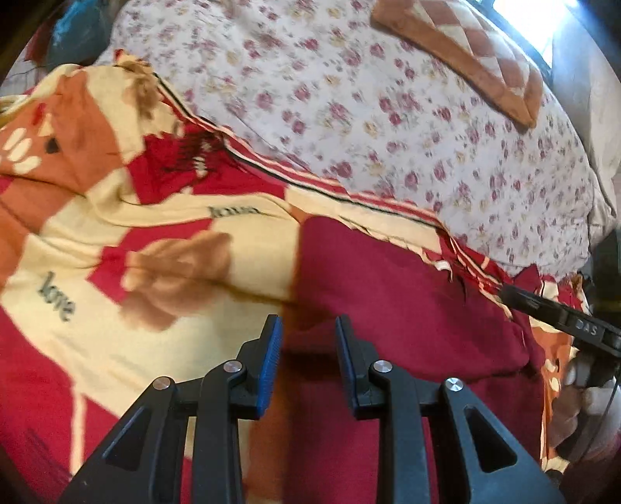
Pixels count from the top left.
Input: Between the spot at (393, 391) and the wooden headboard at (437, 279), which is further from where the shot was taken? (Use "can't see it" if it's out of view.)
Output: can't see it
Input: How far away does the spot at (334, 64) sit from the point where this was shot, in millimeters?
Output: 287
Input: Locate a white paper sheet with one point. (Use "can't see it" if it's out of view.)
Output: can't see it
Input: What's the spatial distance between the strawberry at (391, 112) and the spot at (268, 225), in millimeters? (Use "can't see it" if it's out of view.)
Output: can't see it
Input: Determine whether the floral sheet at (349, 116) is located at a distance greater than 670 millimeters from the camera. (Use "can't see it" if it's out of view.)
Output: no
